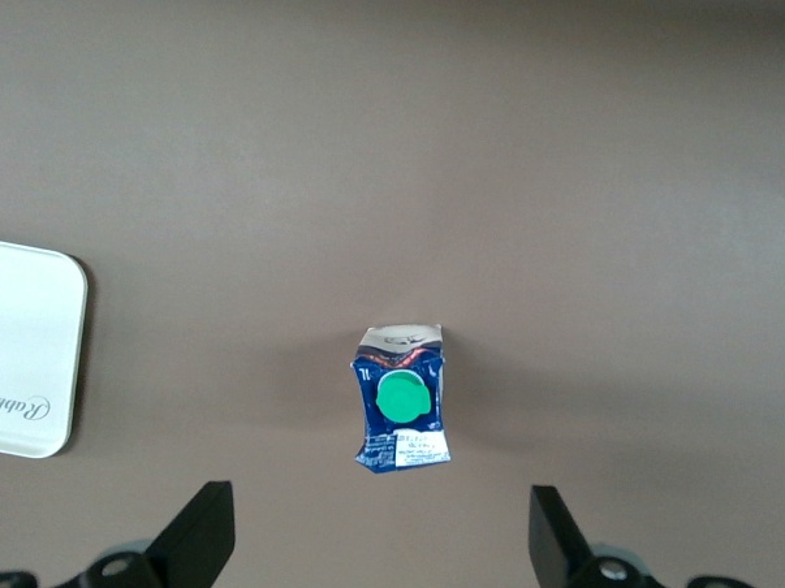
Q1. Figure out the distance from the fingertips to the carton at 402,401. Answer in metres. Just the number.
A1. 0.166

